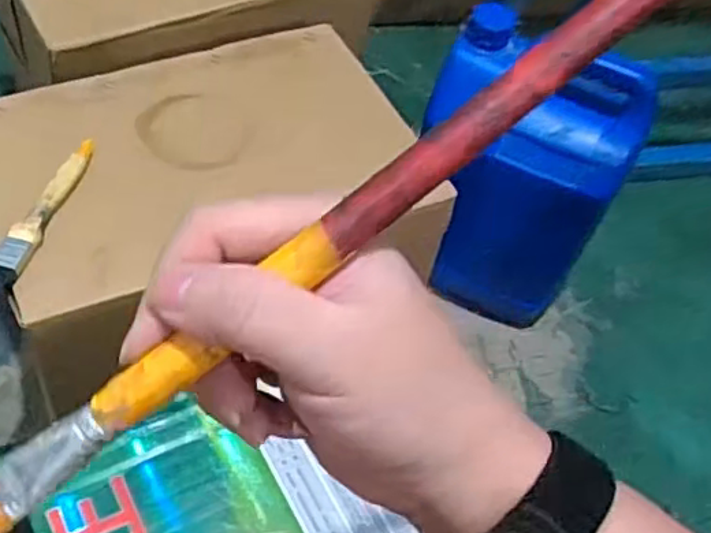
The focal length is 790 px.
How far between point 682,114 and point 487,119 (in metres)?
1.184

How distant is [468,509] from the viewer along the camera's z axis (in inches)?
8.72

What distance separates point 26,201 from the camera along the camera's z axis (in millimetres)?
583

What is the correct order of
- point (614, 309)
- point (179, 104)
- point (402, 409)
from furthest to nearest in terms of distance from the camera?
1. point (614, 309)
2. point (179, 104)
3. point (402, 409)

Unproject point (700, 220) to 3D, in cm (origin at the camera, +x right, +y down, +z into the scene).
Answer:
(38.6, -4.8, 96.2)

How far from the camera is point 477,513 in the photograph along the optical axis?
221mm

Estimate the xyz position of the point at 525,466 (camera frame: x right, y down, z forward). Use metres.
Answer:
(0.047, 0.057, 0.227)

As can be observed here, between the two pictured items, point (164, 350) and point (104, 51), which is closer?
point (164, 350)

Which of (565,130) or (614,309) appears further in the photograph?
(614,309)

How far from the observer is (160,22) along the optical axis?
75.3 centimetres

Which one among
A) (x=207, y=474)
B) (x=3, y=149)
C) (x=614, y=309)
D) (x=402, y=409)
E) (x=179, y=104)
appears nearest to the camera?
(x=402, y=409)

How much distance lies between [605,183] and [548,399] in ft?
0.827

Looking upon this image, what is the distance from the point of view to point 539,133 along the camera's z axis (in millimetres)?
721

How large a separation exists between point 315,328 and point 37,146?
0.500 meters

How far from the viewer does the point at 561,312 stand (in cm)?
91.8

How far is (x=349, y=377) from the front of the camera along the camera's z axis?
0.204 meters

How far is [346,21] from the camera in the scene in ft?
2.507

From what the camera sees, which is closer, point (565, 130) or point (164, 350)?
point (164, 350)

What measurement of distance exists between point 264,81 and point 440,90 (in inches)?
6.30

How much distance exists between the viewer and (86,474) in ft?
1.544

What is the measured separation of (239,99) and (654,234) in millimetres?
517

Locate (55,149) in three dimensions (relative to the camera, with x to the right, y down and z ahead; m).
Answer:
(-0.243, -0.095, 0.621)

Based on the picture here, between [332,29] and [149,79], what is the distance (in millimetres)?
174
